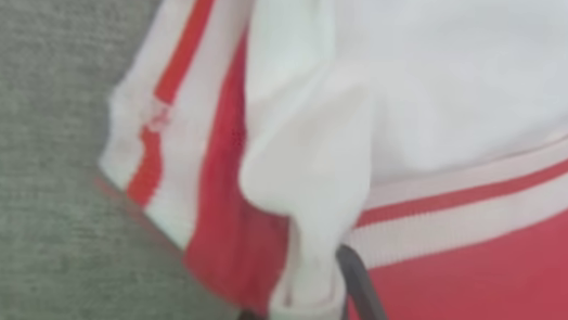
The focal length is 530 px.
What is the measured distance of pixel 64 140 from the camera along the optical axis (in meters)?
0.10

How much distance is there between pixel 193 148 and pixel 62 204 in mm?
26

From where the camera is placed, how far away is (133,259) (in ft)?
0.34

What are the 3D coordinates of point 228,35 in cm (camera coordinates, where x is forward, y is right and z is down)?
(10.5, -1.0, -2.3)

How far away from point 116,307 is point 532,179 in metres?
0.10

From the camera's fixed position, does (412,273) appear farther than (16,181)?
Yes

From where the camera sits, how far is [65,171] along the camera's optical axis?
10.1 cm

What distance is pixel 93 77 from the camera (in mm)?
104

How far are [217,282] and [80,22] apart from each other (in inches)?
2.14

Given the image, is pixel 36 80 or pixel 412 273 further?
pixel 412 273

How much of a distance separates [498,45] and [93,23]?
0.276 feet

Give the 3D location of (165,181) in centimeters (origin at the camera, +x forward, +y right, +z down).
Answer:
(10.3, -2.2, 0.4)

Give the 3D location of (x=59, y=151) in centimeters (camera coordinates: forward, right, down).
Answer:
(10.0, -4.0, -0.1)

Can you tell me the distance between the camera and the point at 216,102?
104 millimetres

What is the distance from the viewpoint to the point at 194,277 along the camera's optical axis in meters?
0.11

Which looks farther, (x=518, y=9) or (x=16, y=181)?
(x=518, y=9)

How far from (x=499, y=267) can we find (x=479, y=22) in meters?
0.06

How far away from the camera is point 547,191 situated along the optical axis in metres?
0.13

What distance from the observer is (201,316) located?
0.11m

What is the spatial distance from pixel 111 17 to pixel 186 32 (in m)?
0.01

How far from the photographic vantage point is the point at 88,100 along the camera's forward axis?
0.10 meters
